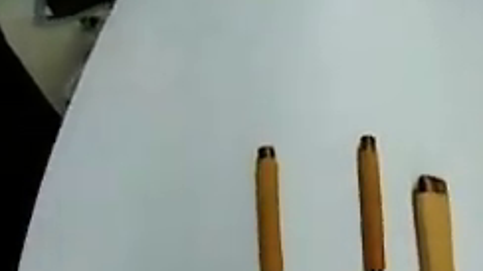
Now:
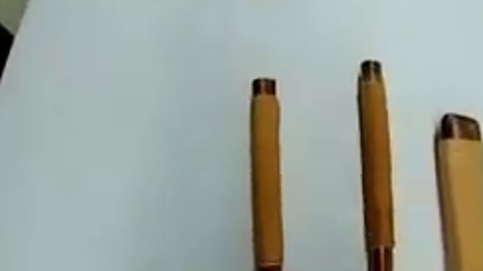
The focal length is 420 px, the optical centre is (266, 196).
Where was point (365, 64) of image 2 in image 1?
[363, 138]
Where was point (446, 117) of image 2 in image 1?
[421, 177]
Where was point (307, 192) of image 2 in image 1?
[320, 229]
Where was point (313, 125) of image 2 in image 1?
[324, 181]
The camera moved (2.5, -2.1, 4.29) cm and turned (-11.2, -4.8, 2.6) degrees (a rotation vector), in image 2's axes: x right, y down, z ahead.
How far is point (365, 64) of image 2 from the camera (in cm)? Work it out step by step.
Match in image 1: (363, 138)
Lens distortion: too large to triangulate
Depth ~ 13.7 cm
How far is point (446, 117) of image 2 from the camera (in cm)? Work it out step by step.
Match in image 1: (421, 177)
Lens distortion: too large to triangulate
Depth ~ 13.0 cm
